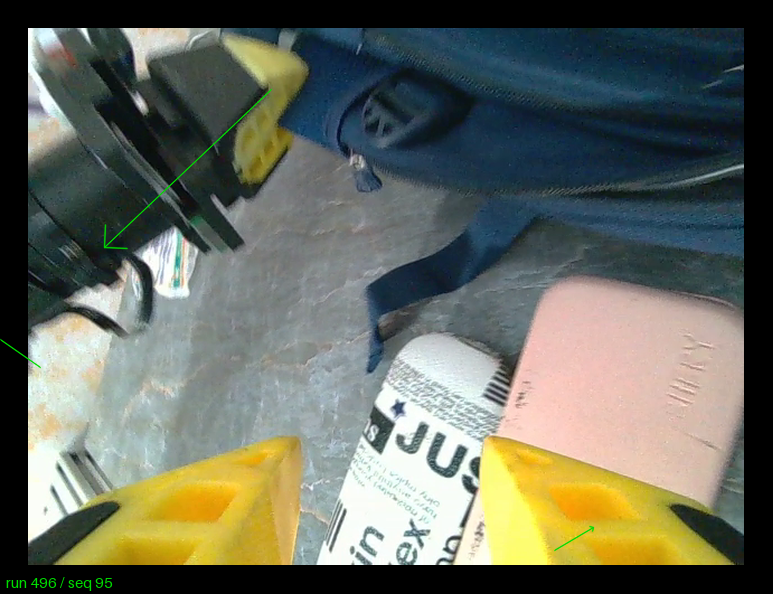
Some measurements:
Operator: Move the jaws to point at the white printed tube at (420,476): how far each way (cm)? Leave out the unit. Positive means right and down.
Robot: [1, 8]
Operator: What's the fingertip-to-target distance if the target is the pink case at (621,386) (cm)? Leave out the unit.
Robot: 9
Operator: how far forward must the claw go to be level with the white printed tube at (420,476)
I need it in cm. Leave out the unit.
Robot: 6
